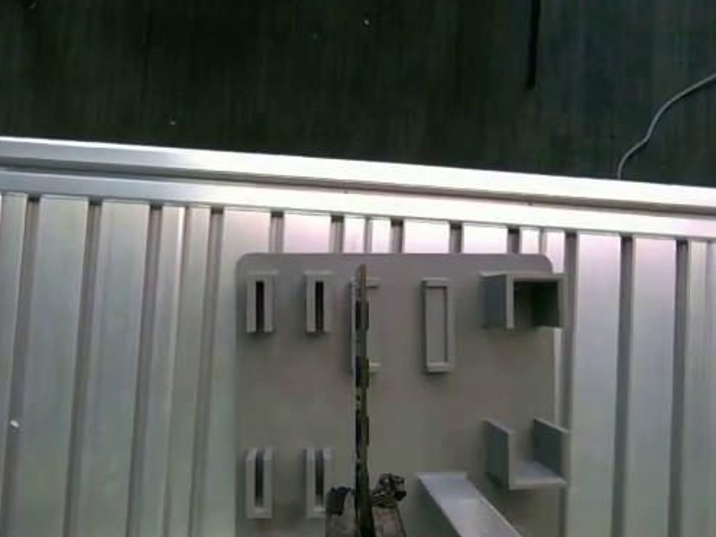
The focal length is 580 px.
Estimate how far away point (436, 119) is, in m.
1.204
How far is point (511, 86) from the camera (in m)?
1.220
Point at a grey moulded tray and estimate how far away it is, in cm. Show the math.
Pixel: (462, 322)
Edge pixels: (236, 405), (553, 405)
Size in the image = 553 − 236 = 317 px
True size ≈ 20.5 cm
Depth = focal length × true size / size in the image = 580 × 20.5 / 317 = 37.5 cm
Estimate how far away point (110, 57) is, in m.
1.176
